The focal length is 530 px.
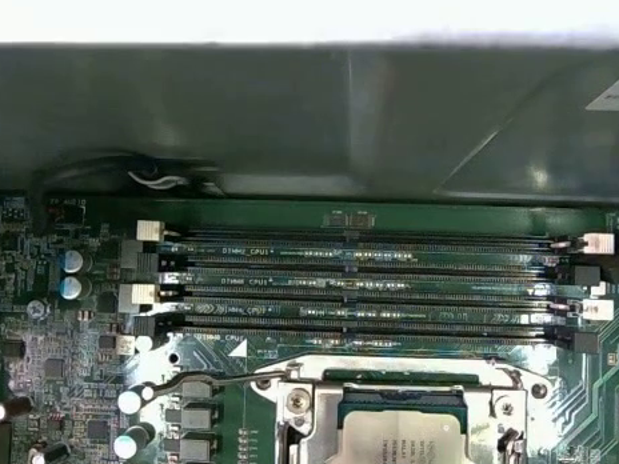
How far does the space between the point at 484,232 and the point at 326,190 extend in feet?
0.185

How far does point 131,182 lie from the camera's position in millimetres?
177

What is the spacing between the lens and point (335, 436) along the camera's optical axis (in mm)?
171

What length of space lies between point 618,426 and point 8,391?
0.213m

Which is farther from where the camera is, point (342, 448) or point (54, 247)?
point (54, 247)

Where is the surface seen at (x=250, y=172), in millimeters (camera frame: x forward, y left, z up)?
(157, 17, 17)

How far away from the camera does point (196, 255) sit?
0.601 feet

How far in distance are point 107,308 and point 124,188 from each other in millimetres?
43

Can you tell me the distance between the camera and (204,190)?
0.186m

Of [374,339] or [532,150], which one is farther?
[374,339]

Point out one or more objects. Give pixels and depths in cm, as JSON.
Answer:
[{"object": "cpu", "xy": [402, 444], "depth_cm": 16.8}]

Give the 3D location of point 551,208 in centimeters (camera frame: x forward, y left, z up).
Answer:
(17.7, -8.3, 0.8)

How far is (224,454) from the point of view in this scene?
181 mm

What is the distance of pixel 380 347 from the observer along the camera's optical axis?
17.8 centimetres

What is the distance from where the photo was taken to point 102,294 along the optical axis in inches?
7.41

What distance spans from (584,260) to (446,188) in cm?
4.9

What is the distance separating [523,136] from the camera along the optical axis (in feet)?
0.336

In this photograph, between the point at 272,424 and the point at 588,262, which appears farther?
the point at 272,424
